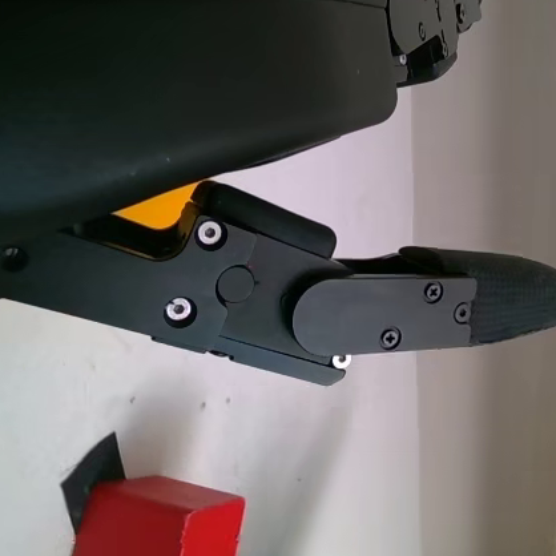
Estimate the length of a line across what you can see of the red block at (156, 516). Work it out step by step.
True size ≈ 5.9 cm
Edges: (83, 516), (244, 516)
Size in the image = 244 − 83 = 161 px
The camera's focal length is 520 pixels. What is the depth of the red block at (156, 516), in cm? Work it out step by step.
Depth = focal length × true size / size in the image = 520 × 5.9 / 161 = 19.1 cm
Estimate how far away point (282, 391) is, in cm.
31.8
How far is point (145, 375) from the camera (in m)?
0.214
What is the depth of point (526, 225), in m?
0.521
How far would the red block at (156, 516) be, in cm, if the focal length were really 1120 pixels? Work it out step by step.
Depth = focal length × true size / size in the image = 1120 × 5.9 / 161 = 41.0 cm
